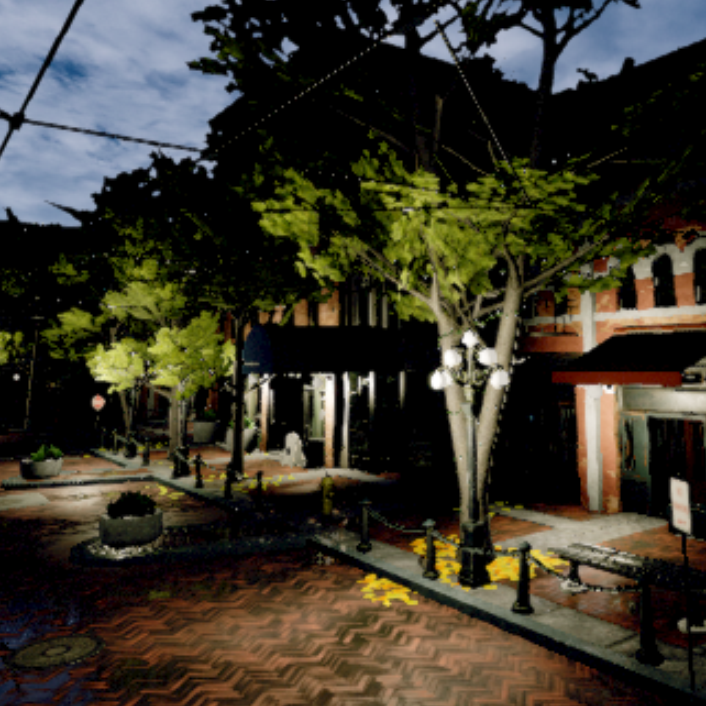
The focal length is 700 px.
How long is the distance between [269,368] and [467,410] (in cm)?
826

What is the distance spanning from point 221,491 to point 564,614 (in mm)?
11942

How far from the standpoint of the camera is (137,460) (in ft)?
86.9

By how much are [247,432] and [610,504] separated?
1541 centimetres

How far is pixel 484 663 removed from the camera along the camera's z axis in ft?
27.7

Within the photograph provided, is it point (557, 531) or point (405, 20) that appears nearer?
point (405, 20)

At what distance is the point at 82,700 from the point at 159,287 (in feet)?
55.8

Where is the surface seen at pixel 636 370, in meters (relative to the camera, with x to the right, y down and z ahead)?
(5.07, 0.33, 12.02)

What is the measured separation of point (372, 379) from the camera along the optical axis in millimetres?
21315

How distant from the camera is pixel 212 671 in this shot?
8.88 metres

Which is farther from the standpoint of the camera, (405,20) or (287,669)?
(287,669)

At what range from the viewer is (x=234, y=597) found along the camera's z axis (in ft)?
37.7

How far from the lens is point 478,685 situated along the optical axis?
26.0 feet

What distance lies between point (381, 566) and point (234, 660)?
3378 mm

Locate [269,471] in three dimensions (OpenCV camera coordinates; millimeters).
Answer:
(-2314, 3451, 22849)

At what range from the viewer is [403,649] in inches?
355

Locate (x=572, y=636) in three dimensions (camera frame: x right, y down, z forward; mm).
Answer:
(2656, 3325, 8553)

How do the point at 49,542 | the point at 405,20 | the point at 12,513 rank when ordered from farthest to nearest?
the point at 12,513, the point at 49,542, the point at 405,20

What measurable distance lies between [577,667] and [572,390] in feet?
28.9

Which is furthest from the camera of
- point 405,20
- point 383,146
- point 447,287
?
point 447,287

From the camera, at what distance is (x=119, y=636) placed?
10.2m

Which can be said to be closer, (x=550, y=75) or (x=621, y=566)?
(x=621, y=566)

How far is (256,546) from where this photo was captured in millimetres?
13978
